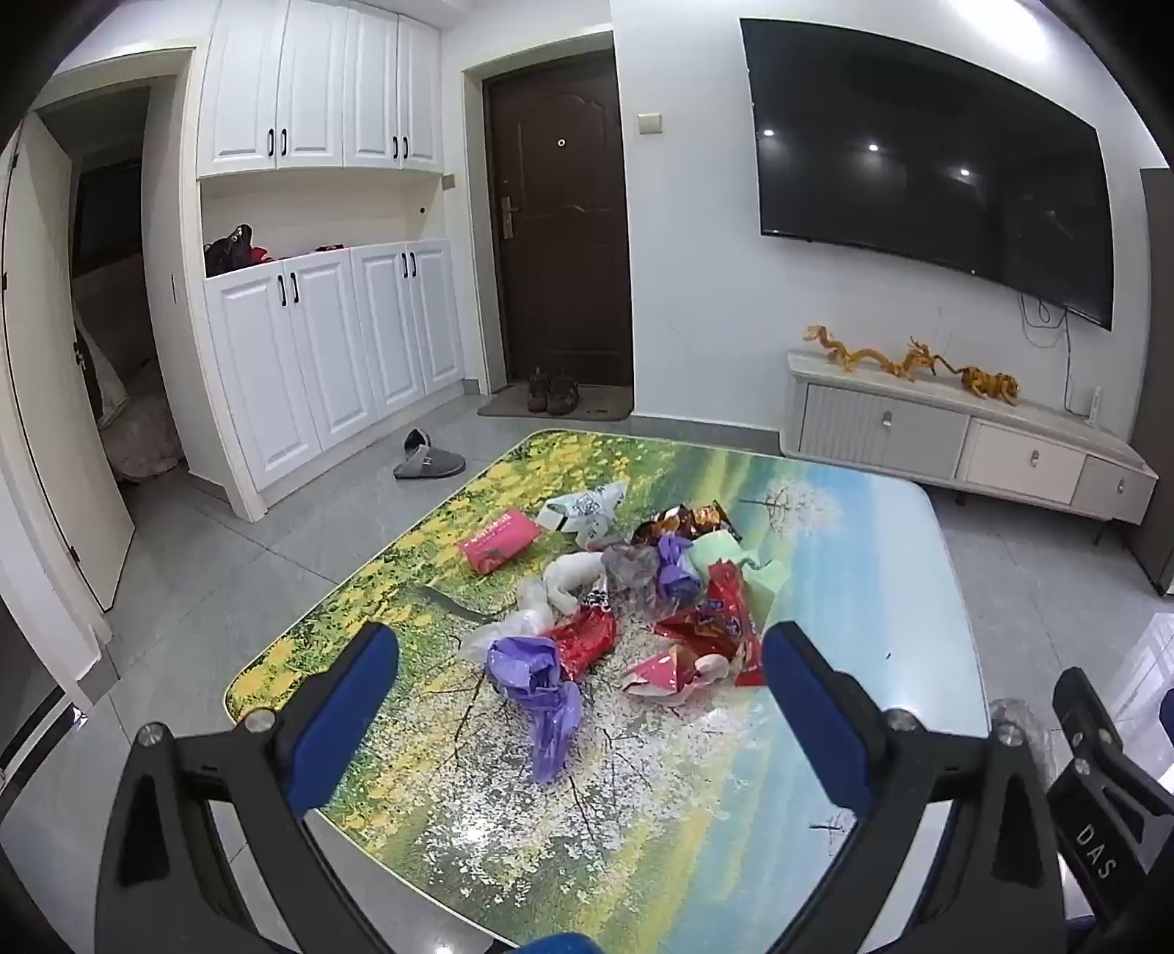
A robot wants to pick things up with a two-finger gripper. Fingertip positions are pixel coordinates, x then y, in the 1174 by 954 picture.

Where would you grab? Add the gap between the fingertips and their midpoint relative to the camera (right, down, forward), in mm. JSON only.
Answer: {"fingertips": [[489, 707], [586, 682]], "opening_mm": 63, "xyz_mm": [-27, 126, 262]}

